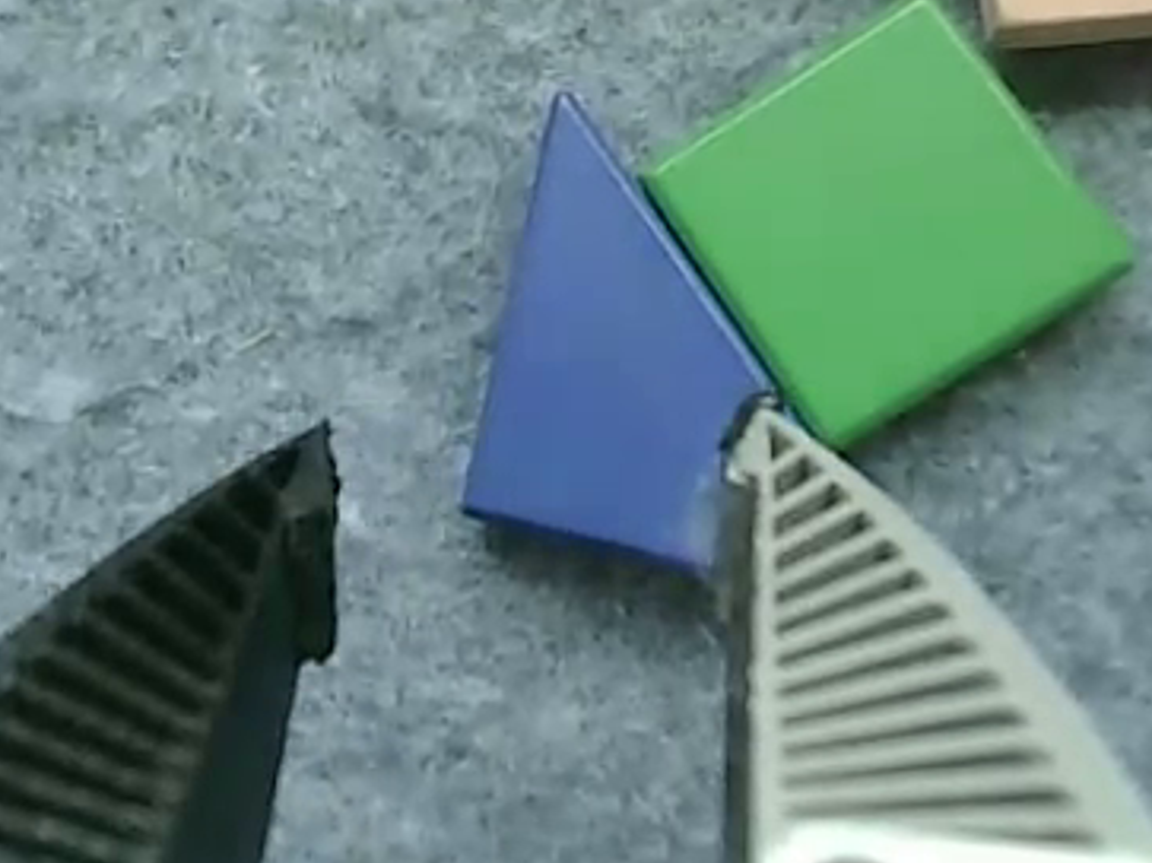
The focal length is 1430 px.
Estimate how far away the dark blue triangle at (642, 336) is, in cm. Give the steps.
Actual span ~ 2.6 cm
Opposite edges: (506, 305), (759, 364)
Span in pixels = sqrt((759 - 506)**2 + (364 - 305)**2) = 260 px
Depth = focal length * actual span / span in pixels = 1430 * 2.6 / 260 = 14.3 cm
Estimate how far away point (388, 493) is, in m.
0.160
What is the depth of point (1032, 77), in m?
0.151
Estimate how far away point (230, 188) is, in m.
0.171
